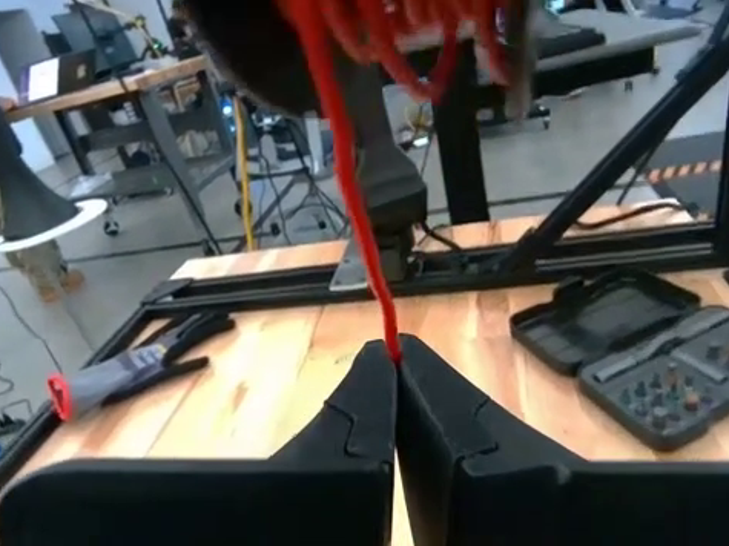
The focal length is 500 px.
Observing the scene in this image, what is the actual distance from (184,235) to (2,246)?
1756 millimetres

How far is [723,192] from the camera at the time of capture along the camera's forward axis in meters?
0.51

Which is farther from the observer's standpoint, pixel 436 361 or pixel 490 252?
pixel 490 252

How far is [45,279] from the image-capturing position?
3.00 metres

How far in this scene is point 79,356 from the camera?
233.0 centimetres

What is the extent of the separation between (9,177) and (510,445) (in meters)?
2.13

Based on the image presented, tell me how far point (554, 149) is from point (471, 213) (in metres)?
2.49

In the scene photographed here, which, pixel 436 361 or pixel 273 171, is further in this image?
pixel 273 171

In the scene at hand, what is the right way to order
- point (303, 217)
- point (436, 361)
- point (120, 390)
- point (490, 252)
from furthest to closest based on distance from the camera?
1. point (303, 217)
2. point (490, 252)
3. point (120, 390)
4. point (436, 361)

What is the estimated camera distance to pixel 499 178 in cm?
299.7

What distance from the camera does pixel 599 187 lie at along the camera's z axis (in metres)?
0.52

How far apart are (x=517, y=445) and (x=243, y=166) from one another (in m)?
1.13

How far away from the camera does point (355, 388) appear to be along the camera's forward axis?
78mm

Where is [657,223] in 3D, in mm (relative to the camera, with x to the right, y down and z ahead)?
(368, -63, 633)

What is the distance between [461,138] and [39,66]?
3.22m

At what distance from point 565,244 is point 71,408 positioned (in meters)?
0.60

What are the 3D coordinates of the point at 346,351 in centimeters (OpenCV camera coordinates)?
(-2.1, 8.8, 55.5)

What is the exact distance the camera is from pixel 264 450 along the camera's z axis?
455mm

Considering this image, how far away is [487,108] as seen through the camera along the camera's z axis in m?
0.93

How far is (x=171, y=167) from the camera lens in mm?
2792

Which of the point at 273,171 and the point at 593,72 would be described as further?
the point at 273,171

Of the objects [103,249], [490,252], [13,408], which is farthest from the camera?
[103,249]

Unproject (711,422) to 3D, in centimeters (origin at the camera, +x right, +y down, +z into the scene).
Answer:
(25.4, 11.0, 36.9)
